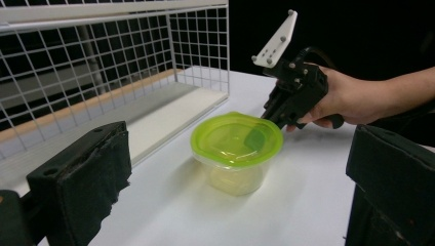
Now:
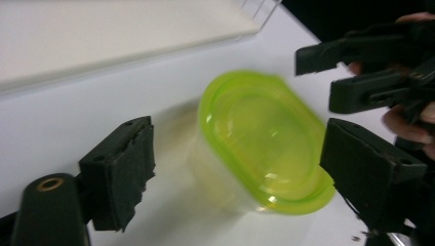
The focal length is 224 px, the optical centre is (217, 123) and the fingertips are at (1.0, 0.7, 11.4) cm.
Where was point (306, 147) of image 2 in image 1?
[259, 136]
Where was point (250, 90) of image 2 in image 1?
[218, 125]
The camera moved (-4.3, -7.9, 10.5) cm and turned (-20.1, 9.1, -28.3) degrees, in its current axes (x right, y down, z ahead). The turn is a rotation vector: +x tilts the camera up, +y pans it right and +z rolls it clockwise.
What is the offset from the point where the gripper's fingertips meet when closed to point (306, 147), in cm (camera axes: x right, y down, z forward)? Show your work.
Match in image 1: (259, 136)
Lens distortion: small
Corrected for the turn = (259, 136) rotated by (20.1, -9.1, 28.3) degrees = (233, 69)
Shift in y = 69 − 147 = -78 px
Pixels from centre = 69 − 123 = -54 px
Depth = (focal length × move down − pixels from centre × move ahead) / shift = (224 × (-7.9) − (-54) × 10.5) / (-78) = (-1769.6 − (-567)) / (-78) = -1202.6 / (-78) = 15.4 cm
Right of the camera = (x − centre x) × depth / focal length = (306 − 217) × 15.4 / 224 = 6.1 cm
Down from the camera = (y − centre y) × depth / focal length = (147 − 123) × 15.4 / 224 = 1.7 cm
Offset = (right, down, depth) − fingertips = (6.1, 1.7, 15.4) − (1.0, 0.7, 11.4) = (5.1, 1.0, 4.0) cm
Would the fingertips close on that exact spot? no
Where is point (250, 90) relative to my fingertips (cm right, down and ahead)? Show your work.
Match in image 1: (218, 125)
Lens distortion: small
Corrected for the turn = (218, 125) rotated by (20.1, -9.1, 28.3) degrees = (201, 37)
Shift in y = 37 − 90 = -53 px
Pixels from centre = 37 − 123 = -86 px
Depth = (focal length × move down − pixels from centre × move ahead) / shift = (224 × (-7.9) − (-86) × 10.5) / (-53) = (-1769.6 − (-903)) / (-53) = -866.6 / (-53) = 16.4 cm
Right of the camera = (x − centre x) × depth / focal length = (250 − 217) × 16.4 / 224 = 2.4 cm
Down from the camera = (y − centre y) × depth / focal length = (90 − 123) × 16.4 / 224 = -2.4 cm
Offset = (right, down, depth) − fingertips = (2.4, -2.4, 16.4) − (1.0, 0.7, 11.4) = (1.4, -3.1, 5.0) cm
Would the fingertips close on that exact spot? no
